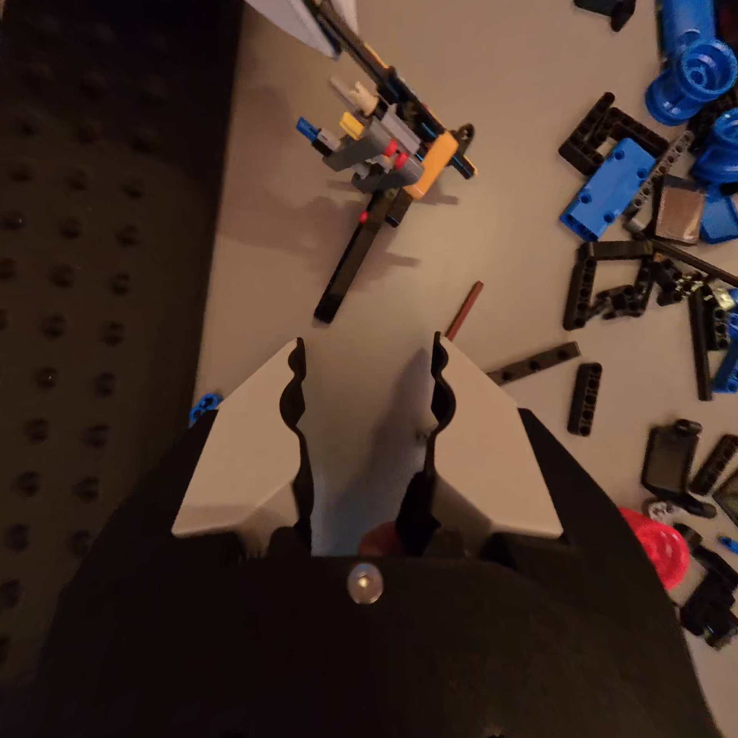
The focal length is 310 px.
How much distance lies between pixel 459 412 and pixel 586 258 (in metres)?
0.14

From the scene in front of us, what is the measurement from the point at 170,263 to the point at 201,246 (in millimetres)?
17

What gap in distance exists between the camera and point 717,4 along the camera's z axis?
0.18 meters

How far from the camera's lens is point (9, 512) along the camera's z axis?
0.12m

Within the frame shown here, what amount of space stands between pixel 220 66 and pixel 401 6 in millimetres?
106

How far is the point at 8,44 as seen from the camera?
0.14 meters

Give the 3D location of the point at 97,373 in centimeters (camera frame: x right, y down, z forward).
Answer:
(-11.5, 0.2, 13.1)

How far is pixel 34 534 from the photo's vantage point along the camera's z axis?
4.94 inches

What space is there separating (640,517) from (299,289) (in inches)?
8.07

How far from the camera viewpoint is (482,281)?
0.17 m

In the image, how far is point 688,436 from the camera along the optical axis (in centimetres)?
16.5

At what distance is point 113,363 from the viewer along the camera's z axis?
132 mm

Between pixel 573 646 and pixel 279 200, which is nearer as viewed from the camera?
pixel 573 646

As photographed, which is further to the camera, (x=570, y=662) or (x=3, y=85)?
(x=3, y=85)

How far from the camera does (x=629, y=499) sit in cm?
16.6

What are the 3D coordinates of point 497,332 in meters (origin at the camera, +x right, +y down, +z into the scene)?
(0.069, -0.019, 0.166)

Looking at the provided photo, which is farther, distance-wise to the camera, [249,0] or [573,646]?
[249,0]
